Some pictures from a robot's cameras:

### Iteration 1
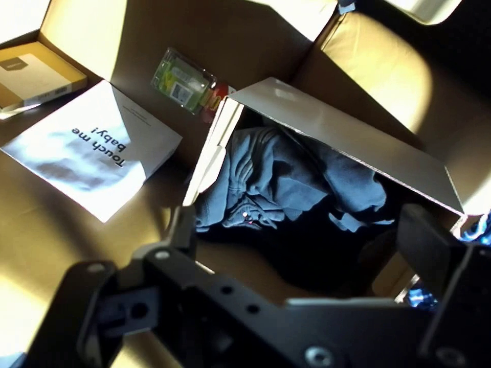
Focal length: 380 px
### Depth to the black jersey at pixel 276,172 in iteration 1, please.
68.5 centimeters

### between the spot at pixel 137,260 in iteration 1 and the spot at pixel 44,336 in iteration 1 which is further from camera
the spot at pixel 137,260 in iteration 1


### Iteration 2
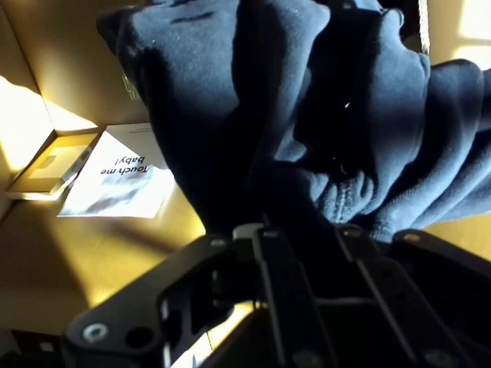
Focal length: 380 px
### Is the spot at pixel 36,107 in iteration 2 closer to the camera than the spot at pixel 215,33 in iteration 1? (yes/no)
no


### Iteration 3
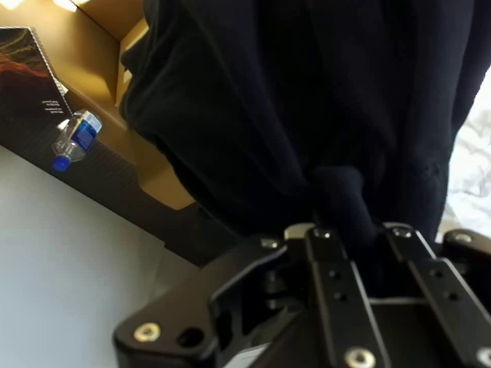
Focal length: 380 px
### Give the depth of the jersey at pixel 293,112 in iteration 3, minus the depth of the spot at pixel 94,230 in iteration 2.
-63.1 centimeters

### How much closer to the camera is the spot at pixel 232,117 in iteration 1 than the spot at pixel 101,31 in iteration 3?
45.4 centimeters

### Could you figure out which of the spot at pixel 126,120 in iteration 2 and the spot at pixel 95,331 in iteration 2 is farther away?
the spot at pixel 126,120 in iteration 2

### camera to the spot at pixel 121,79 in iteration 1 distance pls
86.1 centimeters

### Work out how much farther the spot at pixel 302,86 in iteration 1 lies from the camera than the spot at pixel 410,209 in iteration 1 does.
67.5 centimeters

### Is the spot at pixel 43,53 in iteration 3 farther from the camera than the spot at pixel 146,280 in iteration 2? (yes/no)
yes

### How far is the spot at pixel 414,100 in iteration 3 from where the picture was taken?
12.8 centimeters

